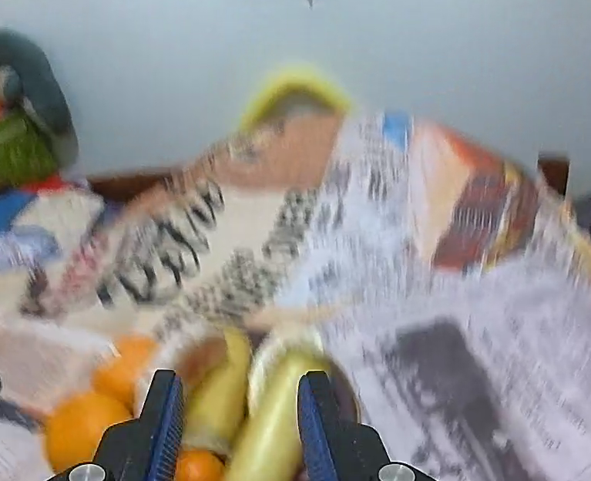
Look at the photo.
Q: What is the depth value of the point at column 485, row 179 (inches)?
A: 25.2in
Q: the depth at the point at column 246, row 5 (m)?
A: 1.414m
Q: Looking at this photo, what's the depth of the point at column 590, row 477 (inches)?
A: 9.8in
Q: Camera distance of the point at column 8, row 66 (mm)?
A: 1436mm
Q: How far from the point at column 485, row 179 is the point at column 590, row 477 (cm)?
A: 46.4cm
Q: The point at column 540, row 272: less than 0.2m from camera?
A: no
